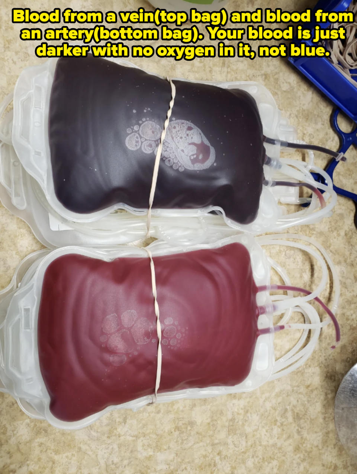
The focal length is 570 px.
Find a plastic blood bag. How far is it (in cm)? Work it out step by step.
Position in the image: (125, 326)
Endpoints: (39, 351), (254, 302)
Apparent size = sqrt((254 - 39)^2 + (351 - 302)^2) = 221 px
True size ≈ 14.1 cm
Depth = focal length * true size / apparent size = 570 * 14.1 / 221 = 36.4 cm
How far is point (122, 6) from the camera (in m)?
0.425
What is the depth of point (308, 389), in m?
0.463
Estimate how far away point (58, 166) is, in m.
0.354
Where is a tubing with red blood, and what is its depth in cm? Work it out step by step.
Position in the image: (295, 325)
Endpoints: (257, 290), (339, 328)
Apparent size = sqrt((339 - 257)^2 + (328 - 290)^2) = 90 px
True size ≈ 6.6 cm
Depth = focal length * true size / apparent size = 570 * 6.6 / 90 = 41.8 cm
